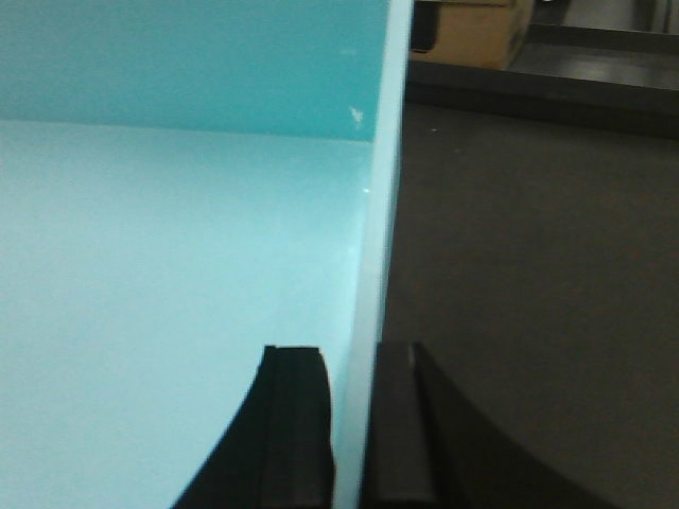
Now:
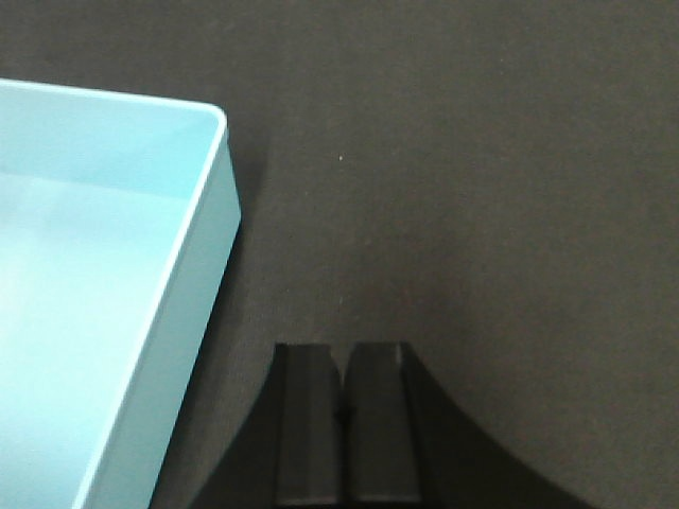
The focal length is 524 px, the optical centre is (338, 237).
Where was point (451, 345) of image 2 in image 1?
out of view
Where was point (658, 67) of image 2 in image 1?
out of view
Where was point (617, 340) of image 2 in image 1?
out of view
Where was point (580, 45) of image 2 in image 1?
[671, 366]
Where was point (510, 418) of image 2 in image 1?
out of view
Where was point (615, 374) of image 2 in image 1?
out of view
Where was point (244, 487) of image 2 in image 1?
on the gripper
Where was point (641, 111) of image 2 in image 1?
out of view
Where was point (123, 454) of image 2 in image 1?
out of view
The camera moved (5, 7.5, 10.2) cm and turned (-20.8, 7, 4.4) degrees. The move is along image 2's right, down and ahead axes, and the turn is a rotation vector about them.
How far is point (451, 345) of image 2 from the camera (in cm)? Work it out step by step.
Same point in image 1: out of view, so can't triangulate
Depth by eye ≈ 35.6 cm
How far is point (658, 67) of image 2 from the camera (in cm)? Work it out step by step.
Same point in image 1: out of view, so can't triangulate
Depth by eye ≈ 45.4 cm
